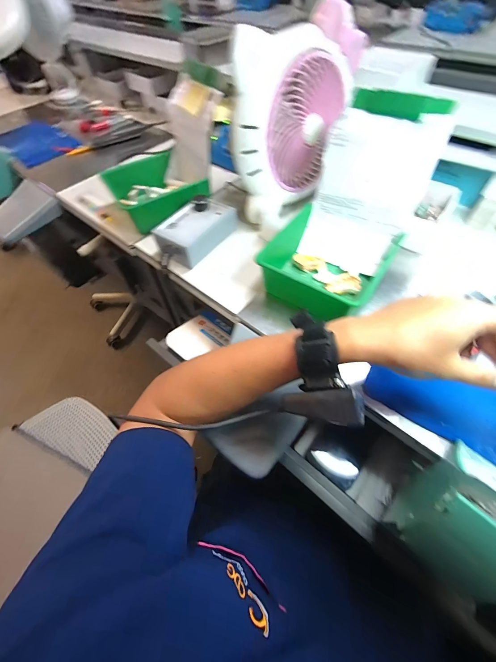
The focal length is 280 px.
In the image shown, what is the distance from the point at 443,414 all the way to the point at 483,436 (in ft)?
0.134

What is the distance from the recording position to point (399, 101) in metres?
0.343

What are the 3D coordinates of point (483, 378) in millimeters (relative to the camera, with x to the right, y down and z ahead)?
(202, 40, 237)

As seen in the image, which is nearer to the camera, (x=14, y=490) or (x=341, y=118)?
(x=341, y=118)

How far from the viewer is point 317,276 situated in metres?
0.433

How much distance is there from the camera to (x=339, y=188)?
42.3 cm

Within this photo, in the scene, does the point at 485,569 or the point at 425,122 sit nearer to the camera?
the point at 485,569

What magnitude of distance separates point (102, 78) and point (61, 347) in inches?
43.16

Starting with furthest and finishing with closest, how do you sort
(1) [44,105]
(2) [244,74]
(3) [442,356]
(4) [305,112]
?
(1) [44,105], (4) [305,112], (2) [244,74], (3) [442,356]

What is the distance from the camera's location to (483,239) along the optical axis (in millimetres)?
475

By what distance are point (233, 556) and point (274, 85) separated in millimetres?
577

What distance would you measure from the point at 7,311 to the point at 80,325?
512mm

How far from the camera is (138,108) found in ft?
2.907

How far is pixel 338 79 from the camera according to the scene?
0.432 m

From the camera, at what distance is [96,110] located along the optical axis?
0.878m

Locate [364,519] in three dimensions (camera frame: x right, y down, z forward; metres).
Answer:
(0.146, 0.238, 0.348)

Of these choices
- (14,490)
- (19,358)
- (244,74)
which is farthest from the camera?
(19,358)

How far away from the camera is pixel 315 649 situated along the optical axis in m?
0.263

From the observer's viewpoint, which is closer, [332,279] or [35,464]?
[332,279]

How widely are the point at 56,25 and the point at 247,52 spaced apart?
96.7 cm

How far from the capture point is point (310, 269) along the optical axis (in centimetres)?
44.5

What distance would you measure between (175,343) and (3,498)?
1.910ft

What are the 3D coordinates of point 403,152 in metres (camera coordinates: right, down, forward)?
(0.203, -0.234, 0.362)
